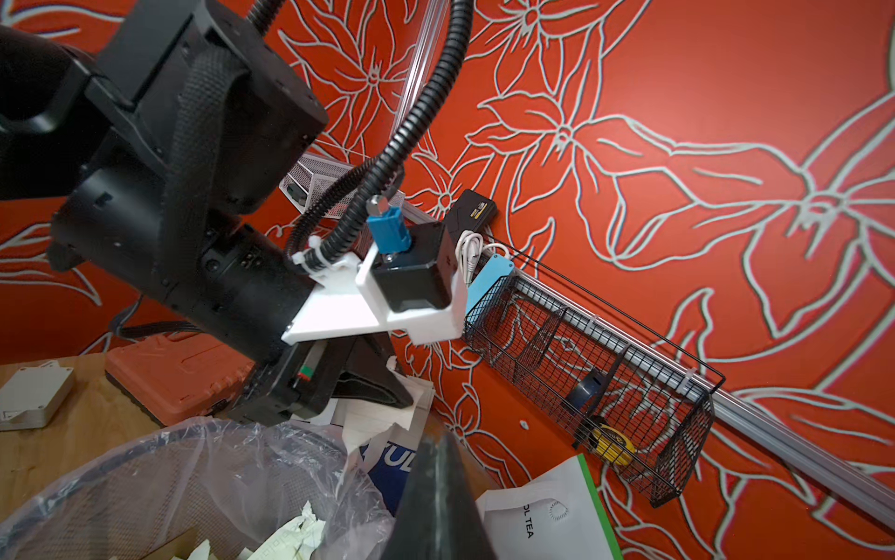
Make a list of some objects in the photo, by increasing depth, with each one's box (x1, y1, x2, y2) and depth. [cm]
trash bin with liner: [0, 418, 393, 560], 28.5 cm
yellow tape measure: [589, 425, 637, 467], 42.3 cm
orange plastic case: [106, 334, 254, 426], 54.0 cm
black wire basket: [464, 274, 723, 507], 54.1 cm

